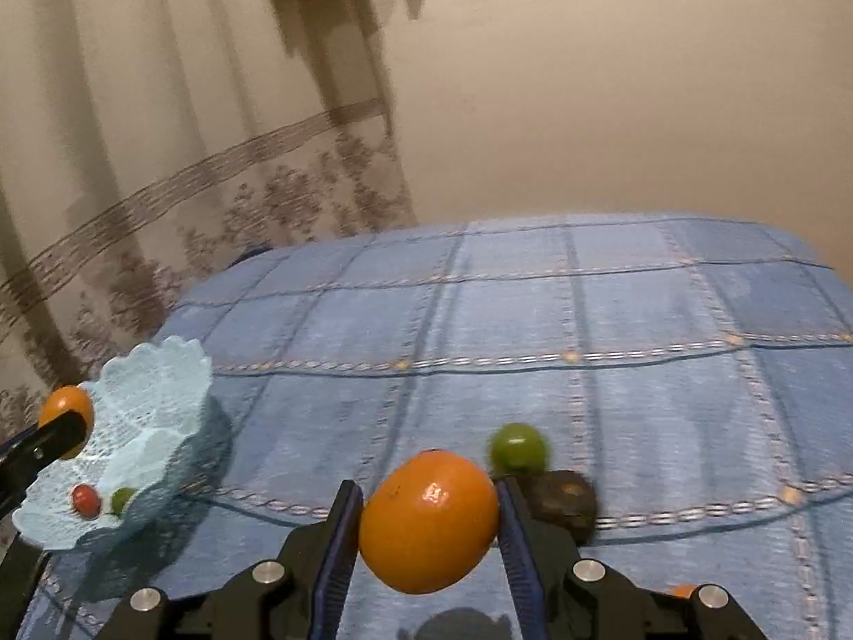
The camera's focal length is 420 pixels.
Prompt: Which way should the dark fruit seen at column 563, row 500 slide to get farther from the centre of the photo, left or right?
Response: Right

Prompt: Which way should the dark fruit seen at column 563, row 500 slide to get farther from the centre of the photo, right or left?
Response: Right

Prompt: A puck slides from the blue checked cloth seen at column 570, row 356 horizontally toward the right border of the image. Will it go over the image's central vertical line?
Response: No

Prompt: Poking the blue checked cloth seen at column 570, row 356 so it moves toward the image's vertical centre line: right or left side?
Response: Right

